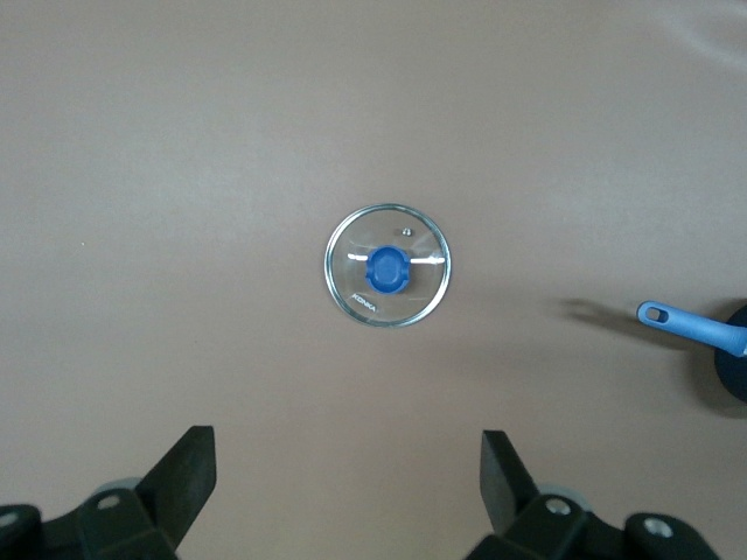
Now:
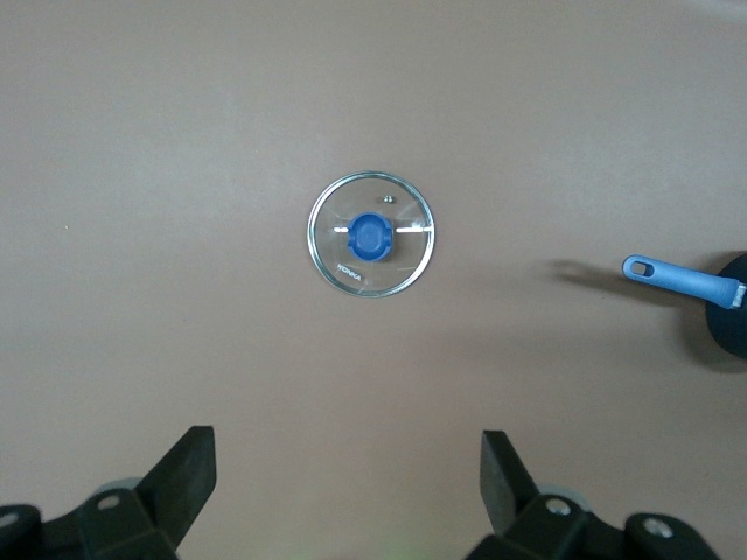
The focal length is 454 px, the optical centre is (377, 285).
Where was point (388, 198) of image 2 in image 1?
[406, 231]
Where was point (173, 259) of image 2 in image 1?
[188, 280]
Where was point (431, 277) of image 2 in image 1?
[445, 309]
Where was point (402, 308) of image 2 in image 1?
[414, 339]
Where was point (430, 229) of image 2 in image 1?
[444, 261]
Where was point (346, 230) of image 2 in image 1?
[362, 259]
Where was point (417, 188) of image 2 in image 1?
[435, 222]
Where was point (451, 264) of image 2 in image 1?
[465, 298]
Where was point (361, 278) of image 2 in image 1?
[375, 308]
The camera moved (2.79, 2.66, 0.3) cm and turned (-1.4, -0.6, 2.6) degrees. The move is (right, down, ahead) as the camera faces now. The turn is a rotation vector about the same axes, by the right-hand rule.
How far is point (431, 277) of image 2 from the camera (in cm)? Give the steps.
Same point in image 1: (445, 309)
Lens distortion: small
Without the rotation = (445, 309) rotated by (1.4, 0.6, -2.6) degrees = (451, 295)
Shift in x = 451 - 431 = 20 px
Pixels from centre = 451 - 377 = 74 px
Depth = (focal length · move right - pixels from centre · move ahead) / shift = (454 · 2.79 - 74 · 0.3) / 20 = (1266.66 - 22.2) / 20 = 1244.46 / 20 = 62.2 cm
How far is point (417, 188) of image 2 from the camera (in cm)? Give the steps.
Same point in image 1: (435, 222)
Lens distortion: small
Without the rotation = (435, 222) rotated by (1.4, 0.6, -2.6) degrees = (437, 208)
Shift in x = 437 - 417 = 20 px
Pixels from centre = 437 - 377 = 60 px
Depth = (focal length · move right - pixels from centre · move ahead) / shift = (454 · 2.79 - 60 · 0.3) / 20 = (1266.66 - 18) / 20 = 1248.66 / 20 = 62.4 cm
